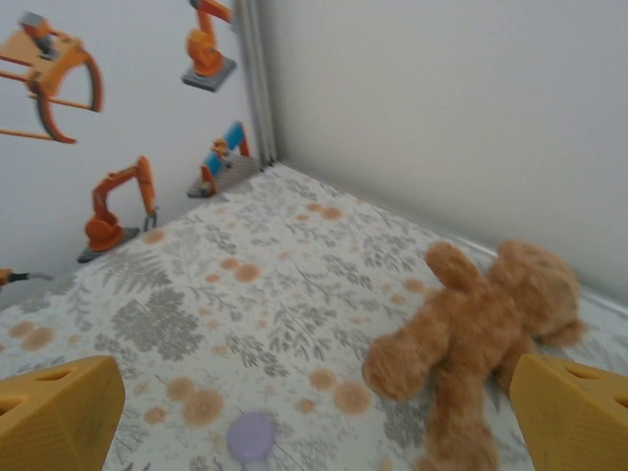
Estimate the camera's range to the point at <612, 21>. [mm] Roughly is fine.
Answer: 413
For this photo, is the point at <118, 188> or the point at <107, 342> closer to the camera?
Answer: point at <107, 342>
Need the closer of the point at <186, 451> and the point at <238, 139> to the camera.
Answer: point at <186, 451>
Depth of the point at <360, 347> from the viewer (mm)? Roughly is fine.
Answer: 497
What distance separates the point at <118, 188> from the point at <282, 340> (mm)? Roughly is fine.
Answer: 452
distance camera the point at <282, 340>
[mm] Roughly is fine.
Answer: 513
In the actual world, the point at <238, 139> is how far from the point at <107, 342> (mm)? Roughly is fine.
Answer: 523
